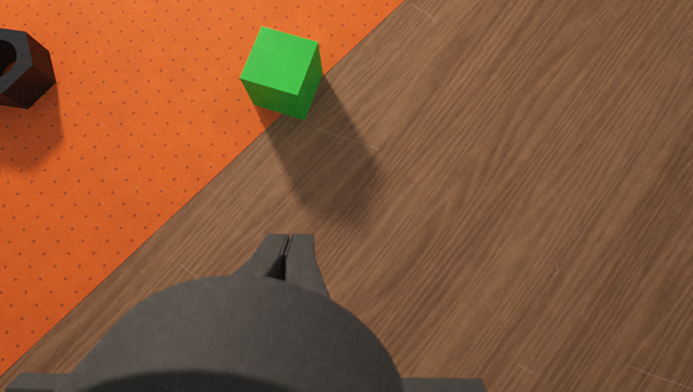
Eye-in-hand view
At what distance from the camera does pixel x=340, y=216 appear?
Estimated at 9.7 inches.

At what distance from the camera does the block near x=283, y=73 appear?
Estimated at 9.1 inches.

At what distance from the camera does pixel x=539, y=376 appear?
Estimated at 8.8 inches.

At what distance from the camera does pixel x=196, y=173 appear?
Estimated at 10.0 inches.

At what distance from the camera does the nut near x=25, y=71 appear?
Estimated at 9.8 inches.

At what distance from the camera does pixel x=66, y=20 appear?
Estimated at 11.0 inches.

